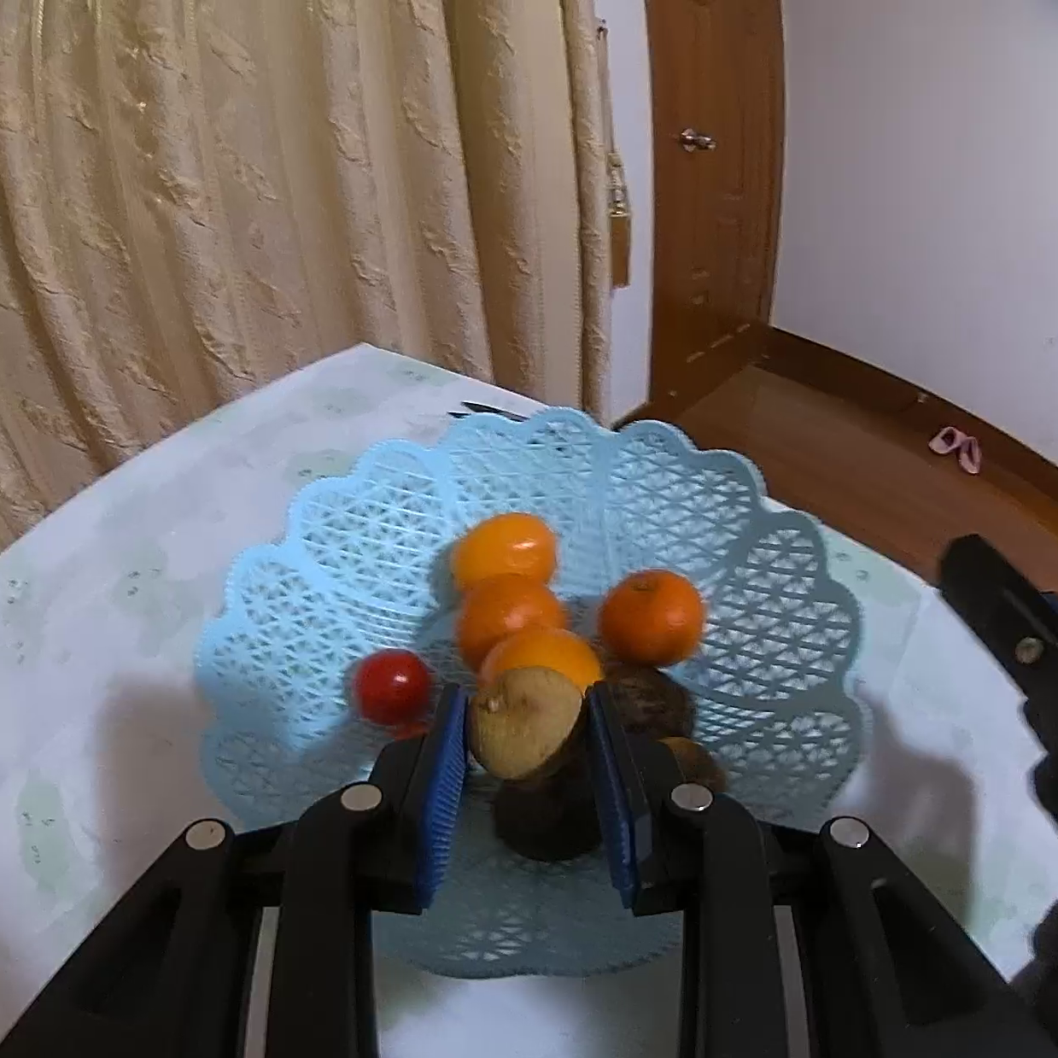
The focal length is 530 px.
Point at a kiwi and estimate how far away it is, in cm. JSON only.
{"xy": [523, 721], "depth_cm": 11.2}
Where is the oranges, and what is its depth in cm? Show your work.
Location: (509, 610)
Opposite edges: (456, 639), (550, 591)
Apparent size = √((550 − 456)² + (639 − 591)²) = 106 px
Real size ≈ 3.6 cm
Distance = focal length × real size ÷ apparent size = 530 × 3.6 ÷ 106 = 18.0 cm
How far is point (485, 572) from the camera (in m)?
0.20
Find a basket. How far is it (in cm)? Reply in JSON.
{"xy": [778, 616], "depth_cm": 16.8}
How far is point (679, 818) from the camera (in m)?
0.07
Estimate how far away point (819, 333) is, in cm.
185.4
